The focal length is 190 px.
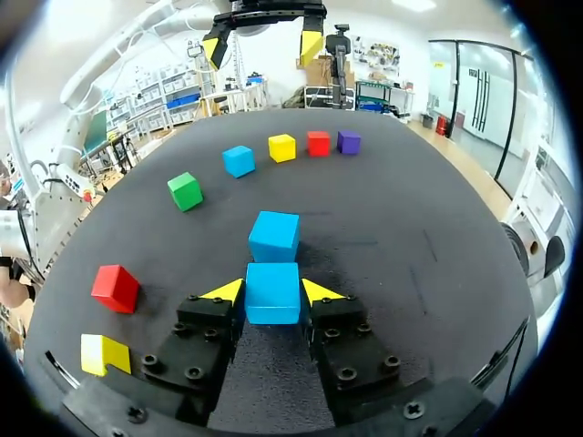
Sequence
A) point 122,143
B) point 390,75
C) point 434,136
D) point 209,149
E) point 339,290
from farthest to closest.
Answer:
point 390,75 > point 434,136 > point 122,143 > point 209,149 > point 339,290

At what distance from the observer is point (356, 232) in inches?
6.36

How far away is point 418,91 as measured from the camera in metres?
3.002

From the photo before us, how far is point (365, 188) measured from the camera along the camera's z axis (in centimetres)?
20.9

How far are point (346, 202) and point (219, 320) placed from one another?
169 mm

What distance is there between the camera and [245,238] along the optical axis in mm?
167

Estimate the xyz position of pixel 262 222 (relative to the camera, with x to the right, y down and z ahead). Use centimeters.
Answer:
(-1.2, 0.8, 13.9)

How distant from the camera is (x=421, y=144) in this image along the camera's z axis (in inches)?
12.68

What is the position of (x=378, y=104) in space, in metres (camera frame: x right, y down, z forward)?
(2.057, -2.239, 3.151)

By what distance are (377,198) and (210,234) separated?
179 mm

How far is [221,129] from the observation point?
1.402 ft

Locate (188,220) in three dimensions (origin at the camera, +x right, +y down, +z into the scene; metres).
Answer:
(-0.097, 0.009, 0.189)

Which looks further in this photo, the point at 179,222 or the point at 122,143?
the point at 122,143

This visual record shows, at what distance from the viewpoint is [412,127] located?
2943 millimetres

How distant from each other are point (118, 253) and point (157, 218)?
6.5 cm

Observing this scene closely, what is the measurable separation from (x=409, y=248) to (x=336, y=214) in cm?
7.8

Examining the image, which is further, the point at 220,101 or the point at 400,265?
the point at 220,101

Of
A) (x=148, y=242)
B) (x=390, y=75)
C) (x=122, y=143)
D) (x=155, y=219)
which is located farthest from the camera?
(x=390, y=75)

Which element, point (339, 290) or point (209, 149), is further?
point (209, 149)

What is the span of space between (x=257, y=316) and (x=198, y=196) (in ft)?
0.519

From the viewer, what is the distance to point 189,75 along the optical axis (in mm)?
3187

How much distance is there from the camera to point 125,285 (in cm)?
10.7

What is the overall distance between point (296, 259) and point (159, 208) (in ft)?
0.594
